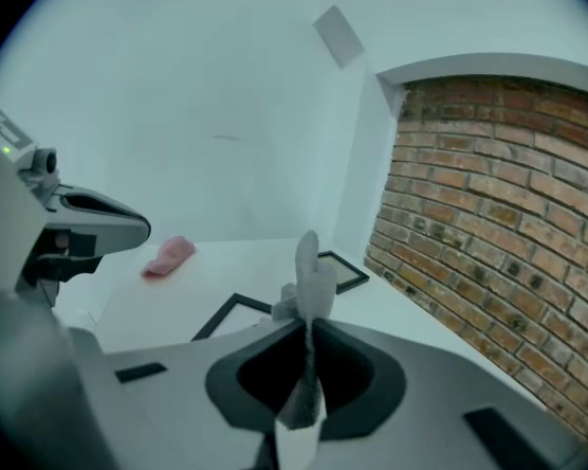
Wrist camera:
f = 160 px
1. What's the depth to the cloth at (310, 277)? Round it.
12 cm.
